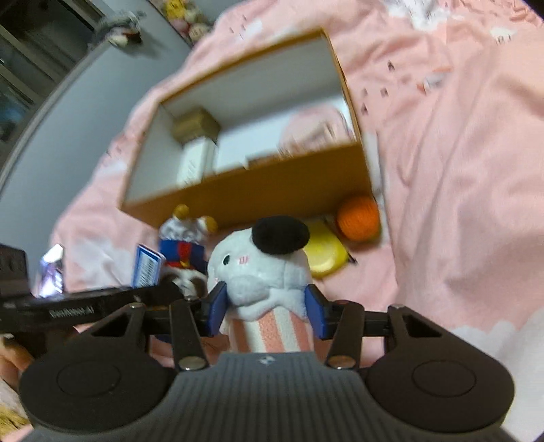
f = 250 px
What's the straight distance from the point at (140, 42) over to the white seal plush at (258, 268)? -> roughly 1981 mm
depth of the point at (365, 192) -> roughly 237 mm
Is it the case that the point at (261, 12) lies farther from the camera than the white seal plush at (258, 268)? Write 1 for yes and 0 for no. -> 1
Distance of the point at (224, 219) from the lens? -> roughly 305 mm
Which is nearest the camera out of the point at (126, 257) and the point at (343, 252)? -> the point at (343, 252)
